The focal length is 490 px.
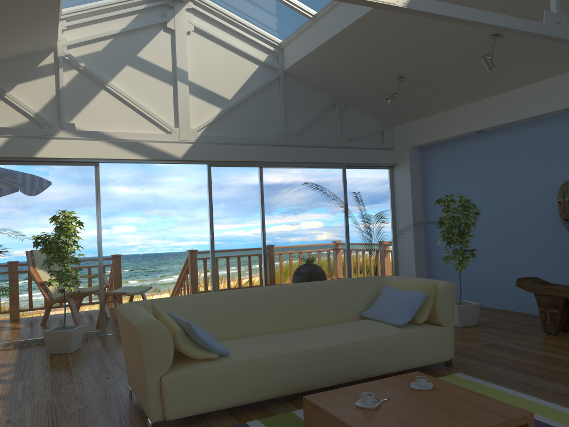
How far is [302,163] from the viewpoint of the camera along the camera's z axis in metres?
6.76

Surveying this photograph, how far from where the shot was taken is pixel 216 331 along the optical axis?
357cm

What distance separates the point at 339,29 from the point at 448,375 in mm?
3745

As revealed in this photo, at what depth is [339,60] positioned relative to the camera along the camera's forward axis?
6034mm

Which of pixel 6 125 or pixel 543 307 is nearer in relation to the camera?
pixel 543 307

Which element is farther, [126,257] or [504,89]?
[126,257]

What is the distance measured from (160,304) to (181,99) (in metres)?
3.28

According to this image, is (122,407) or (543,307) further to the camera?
(543,307)

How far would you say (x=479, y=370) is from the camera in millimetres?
3656

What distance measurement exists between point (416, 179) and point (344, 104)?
152 centimetres

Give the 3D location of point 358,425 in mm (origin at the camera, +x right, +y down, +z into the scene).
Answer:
(338, 966, 2247)

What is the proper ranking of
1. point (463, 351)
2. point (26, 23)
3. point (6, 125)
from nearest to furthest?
point (463, 351) < point (26, 23) < point (6, 125)

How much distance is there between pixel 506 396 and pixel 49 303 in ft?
15.1

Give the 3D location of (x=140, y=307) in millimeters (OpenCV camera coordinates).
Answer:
(-960, 623, 3281)

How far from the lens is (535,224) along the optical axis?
5570mm

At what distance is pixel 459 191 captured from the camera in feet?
21.6

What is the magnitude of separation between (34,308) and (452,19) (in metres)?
4.94

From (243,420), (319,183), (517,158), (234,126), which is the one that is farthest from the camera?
(319,183)

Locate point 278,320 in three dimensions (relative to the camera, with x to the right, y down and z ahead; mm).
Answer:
(-45, 822, 3787)

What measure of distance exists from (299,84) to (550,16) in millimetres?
4089

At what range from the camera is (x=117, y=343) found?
16.8 ft

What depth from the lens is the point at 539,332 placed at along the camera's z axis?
476 centimetres

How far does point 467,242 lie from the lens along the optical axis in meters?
5.12
